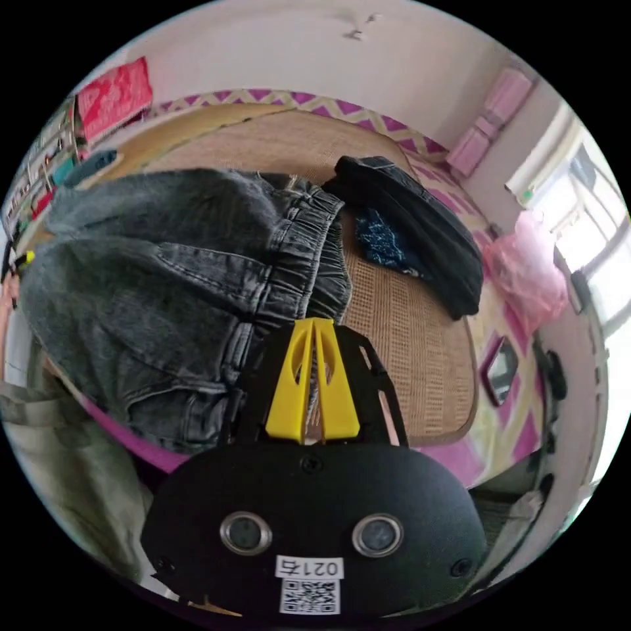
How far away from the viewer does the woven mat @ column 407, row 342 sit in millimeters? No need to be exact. 381
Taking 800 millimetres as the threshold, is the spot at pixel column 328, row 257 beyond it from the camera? No
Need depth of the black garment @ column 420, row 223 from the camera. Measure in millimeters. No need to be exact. 414
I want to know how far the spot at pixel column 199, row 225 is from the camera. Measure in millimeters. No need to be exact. 351
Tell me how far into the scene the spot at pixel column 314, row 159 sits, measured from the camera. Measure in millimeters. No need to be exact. 661
